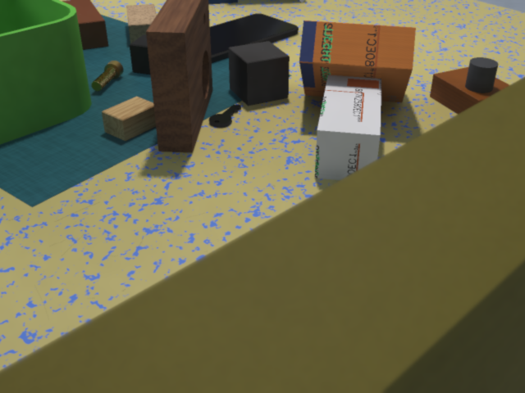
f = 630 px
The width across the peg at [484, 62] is 2.3 centimeters.
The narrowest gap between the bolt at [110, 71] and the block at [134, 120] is 5.8 centimeters.
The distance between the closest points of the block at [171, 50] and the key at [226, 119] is 0.5 centimeters.
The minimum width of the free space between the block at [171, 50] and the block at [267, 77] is 1.6 centimeters.
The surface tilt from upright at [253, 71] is 0°.
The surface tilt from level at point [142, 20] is 1°.
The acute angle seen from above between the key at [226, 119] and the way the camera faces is 27°.
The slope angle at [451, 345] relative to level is 90°.
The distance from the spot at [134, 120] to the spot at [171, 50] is 8.1 centimeters.
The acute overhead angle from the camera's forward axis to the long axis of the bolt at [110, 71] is 12°.
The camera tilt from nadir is 56°.
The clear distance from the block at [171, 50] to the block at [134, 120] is 0.8 centimeters.
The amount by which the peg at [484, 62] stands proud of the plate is 2.3 centimeters.
